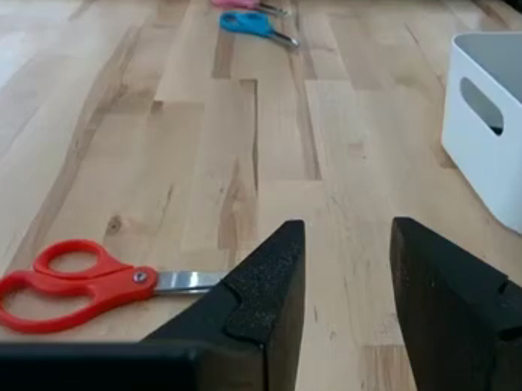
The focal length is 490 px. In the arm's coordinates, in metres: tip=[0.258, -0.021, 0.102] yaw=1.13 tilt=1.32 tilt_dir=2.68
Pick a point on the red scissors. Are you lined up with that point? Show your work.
Red scissors: at (118, 283)
Where the gripper would land if it went straight down: below the picture
Gap right in the picture ≈ -0.097 m
Gap up in the picture ≈ 0.083 m
Picture right, in the arm's axes = (cos(yaw), sin(yaw)) = (cos(1.13), sin(1.13)) = (0.427, 0.904)
Picture up, in the arm's axes = (-sin(yaw), cos(yaw)) = (-0.904, 0.427)
Move = gap right × picture right + gap up × picture up = -0.097 × (0.427, 0.904) + 0.083 × (-0.904, 0.427) = (-0.116, -0.052) m
Target = tip + move = (0.258, -0.021) + (-0.116, -0.052) = (0.142, -0.073) m
Length of the move = √((-0.116)² + (-0.052)²) = 0.127 m
Lined up (within 0.02 m)? 0.127 ≥ 0.02, so no
